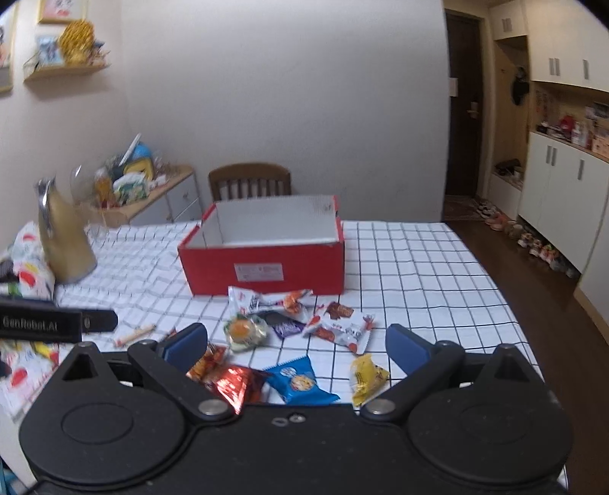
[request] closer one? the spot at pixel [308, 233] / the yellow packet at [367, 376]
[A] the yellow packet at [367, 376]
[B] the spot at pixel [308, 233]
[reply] A
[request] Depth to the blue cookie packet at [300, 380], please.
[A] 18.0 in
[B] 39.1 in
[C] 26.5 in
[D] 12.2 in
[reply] D
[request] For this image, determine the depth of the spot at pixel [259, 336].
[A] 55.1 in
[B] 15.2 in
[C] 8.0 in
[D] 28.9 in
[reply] B
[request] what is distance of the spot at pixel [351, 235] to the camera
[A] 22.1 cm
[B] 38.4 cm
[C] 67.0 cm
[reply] C
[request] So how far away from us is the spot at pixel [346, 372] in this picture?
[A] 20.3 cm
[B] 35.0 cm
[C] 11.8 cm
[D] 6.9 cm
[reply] B
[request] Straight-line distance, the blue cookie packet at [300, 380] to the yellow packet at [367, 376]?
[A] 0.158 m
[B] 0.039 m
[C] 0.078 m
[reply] C
